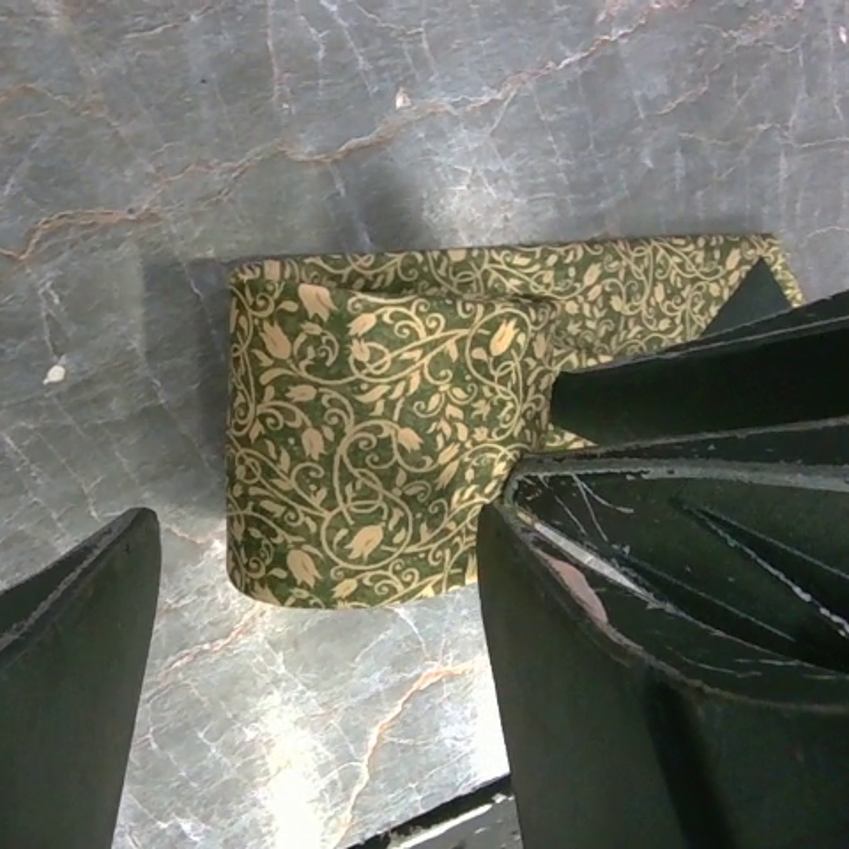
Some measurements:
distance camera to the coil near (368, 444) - 14 cm.
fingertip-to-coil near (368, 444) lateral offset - Right 1 cm.
